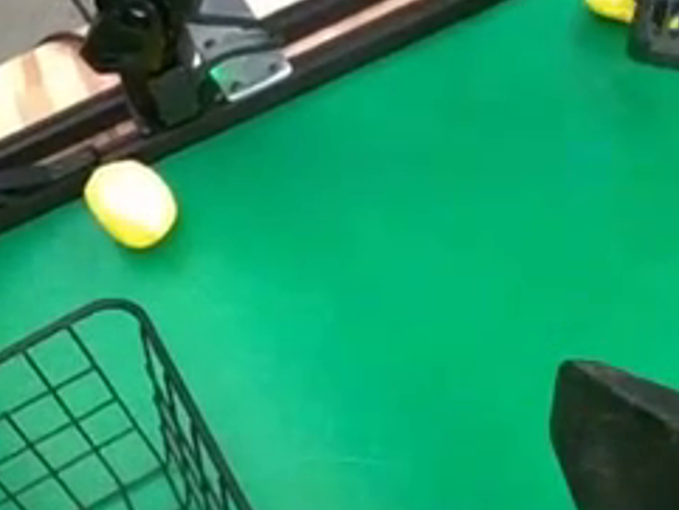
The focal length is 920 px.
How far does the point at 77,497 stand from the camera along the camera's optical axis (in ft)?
1.638

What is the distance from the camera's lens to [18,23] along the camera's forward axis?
84.56 inches

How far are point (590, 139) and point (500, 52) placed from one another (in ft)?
0.328

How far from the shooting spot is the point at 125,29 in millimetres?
559

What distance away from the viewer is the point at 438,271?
55.6 cm

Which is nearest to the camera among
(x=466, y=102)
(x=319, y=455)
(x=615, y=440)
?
(x=615, y=440)

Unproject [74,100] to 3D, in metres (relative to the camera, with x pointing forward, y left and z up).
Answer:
(0.694, 0.208, 0.122)

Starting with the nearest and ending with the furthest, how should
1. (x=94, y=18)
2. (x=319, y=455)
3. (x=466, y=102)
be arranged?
1. (x=319, y=455)
2. (x=94, y=18)
3. (x=466, y=102)

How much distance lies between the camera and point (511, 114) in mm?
620

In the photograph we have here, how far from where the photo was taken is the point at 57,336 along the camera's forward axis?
1.856ft

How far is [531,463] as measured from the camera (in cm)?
48.1

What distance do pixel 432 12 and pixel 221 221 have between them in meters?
0.218

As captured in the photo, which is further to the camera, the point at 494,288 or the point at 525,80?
the point at 525,80

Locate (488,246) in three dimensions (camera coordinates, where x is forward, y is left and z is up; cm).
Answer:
(56.2, -8.5, 0.5)

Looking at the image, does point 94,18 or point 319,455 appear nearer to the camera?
point 319,455

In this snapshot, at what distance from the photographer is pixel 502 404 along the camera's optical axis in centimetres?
50.1

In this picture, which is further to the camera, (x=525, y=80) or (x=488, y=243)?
(x=525, y=80)

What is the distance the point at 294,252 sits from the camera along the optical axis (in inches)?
22.88

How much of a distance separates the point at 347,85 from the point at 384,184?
0.321ft

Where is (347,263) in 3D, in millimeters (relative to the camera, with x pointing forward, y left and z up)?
(570, -3, -5)

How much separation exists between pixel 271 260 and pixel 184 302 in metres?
0.061

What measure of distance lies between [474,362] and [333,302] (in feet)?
0.293

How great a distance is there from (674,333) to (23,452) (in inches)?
14.33
